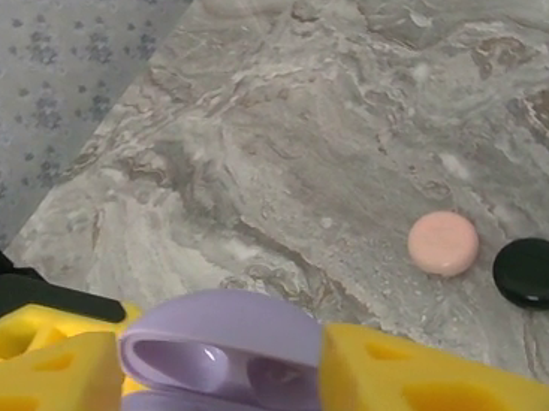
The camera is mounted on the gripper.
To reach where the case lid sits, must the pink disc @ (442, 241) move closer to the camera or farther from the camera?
closer
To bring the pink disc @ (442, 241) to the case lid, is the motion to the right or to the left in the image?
left
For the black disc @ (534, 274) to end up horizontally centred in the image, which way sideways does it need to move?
left
